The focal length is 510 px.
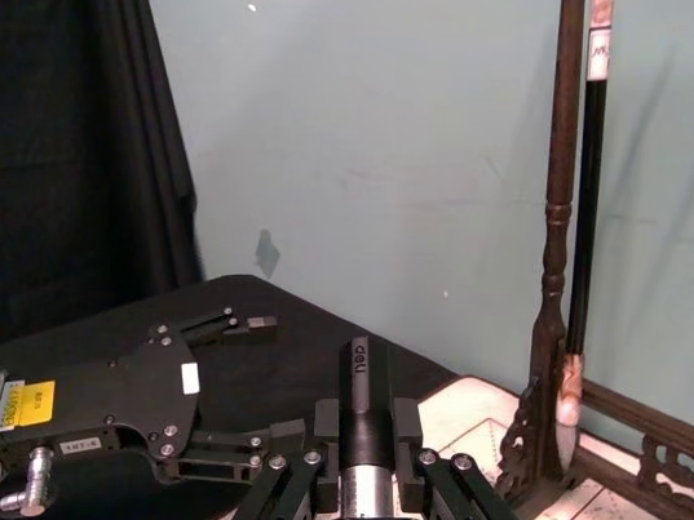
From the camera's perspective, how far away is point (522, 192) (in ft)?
1.34

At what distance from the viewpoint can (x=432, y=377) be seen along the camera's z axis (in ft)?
1.62

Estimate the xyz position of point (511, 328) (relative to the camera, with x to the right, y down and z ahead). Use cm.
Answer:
(14.4, 6.0, 44.9)

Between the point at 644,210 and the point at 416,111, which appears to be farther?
the point at 416,111

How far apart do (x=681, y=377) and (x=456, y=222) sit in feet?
0.69

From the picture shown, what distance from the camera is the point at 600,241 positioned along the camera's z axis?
0.37 meters

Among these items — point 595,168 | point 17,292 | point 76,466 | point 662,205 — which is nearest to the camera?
point 595,168

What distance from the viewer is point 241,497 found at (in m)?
0.37

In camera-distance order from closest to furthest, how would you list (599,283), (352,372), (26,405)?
(352,372) < (26,405) < (599,283)

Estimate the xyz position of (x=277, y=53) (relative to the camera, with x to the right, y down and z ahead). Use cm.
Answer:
(-8.5, -25.2, 61.4)

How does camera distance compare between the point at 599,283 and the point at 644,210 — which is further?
the point at 599,283

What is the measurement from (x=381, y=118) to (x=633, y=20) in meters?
0.24

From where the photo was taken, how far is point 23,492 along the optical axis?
0.784ft

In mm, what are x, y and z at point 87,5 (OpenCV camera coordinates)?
(-429, -421, 825)

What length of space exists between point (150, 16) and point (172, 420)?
31.86 inches

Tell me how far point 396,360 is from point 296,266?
23.5cm

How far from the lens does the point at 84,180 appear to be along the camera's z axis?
0.87 meters

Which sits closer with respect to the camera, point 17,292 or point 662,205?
point 662,205

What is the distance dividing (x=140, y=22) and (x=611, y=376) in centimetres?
86.6

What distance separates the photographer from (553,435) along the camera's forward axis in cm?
29.2

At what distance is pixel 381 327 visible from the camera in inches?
23.24

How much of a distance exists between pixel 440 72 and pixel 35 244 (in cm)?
73.0

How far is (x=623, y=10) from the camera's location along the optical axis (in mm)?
317
